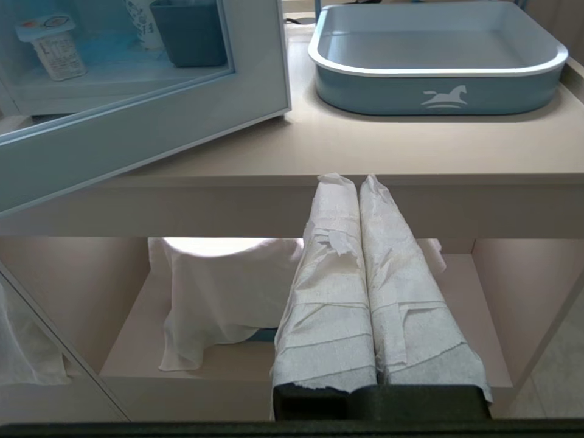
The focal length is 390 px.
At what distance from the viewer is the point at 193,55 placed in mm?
520

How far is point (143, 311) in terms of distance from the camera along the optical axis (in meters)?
0.931

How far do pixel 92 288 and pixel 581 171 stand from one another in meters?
0.832

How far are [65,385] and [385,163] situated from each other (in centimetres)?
81.6

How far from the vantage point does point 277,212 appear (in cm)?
46.9

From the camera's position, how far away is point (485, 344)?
0.781 metres

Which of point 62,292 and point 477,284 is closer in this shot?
point 62,292

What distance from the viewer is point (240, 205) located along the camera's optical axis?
18.40 inches

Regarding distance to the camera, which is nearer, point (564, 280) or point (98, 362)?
point (564, 280)

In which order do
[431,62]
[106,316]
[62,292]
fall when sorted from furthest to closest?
[106,316], [62,292], [431,62]

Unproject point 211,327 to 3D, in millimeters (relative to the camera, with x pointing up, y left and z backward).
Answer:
(-217, 159, -803)

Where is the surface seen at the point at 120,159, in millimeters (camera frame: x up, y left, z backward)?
(63, 182, -435)

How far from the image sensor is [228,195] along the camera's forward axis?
460mm

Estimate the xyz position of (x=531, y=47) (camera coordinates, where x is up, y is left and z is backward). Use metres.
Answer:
(0.260, -0.362, -0.570)

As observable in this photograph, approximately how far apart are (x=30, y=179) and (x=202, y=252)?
13.58 inches

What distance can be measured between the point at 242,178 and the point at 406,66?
0.361 metres

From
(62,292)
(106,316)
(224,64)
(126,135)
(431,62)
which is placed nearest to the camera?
(126,135)

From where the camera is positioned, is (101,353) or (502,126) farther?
(101,353)

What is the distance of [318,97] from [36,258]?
0.522 meters

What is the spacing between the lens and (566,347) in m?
1.165

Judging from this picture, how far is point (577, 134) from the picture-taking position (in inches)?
17.44

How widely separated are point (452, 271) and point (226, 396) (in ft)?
1.936

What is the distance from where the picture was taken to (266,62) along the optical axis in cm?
46.5
